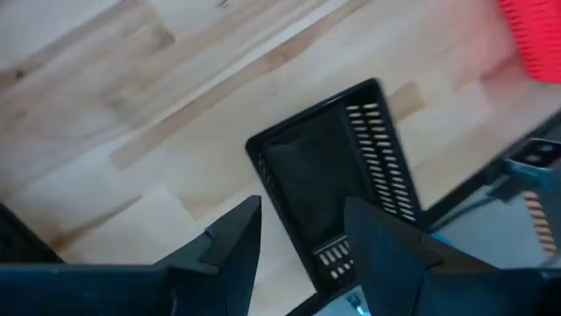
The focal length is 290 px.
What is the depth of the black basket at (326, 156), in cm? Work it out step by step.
Physical size ~ 12.1 cm
Edge pixels: (282, 221), (405, 160)
Size in the image = sqrt((405 - 282)**2 + (221 - 160)**2) = 137 px
Distance = focal length * physical size / size in the image = 290 * 12.1 / 137 = 25.6 cm
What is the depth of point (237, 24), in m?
0.236
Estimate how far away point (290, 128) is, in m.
0.257
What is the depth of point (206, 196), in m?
0.259
